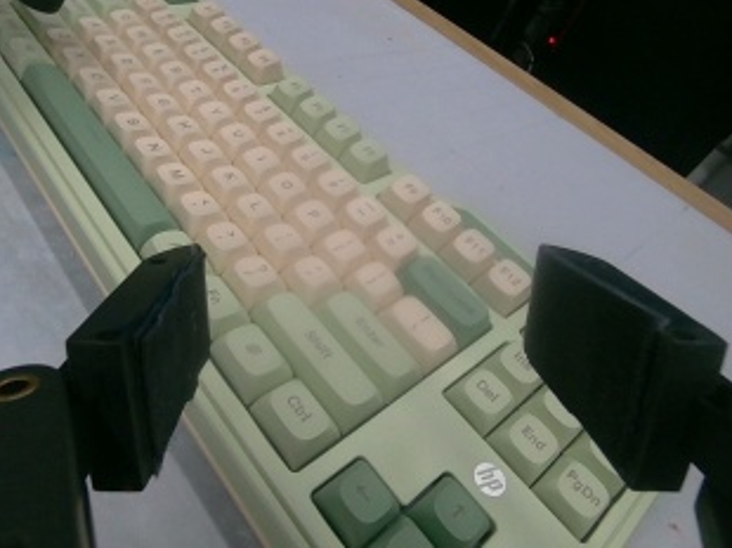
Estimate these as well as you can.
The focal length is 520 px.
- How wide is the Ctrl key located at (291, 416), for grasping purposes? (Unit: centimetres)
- About 1.7 cm across.
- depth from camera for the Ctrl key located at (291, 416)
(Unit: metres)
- The depth is 0.147 m.
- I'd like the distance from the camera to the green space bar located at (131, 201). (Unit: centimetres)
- Estimated at 18.8 cm.
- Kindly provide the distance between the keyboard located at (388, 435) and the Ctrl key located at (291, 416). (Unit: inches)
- roughly 1.2 in
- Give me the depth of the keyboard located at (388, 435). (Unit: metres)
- About 0.156 m from the camera.
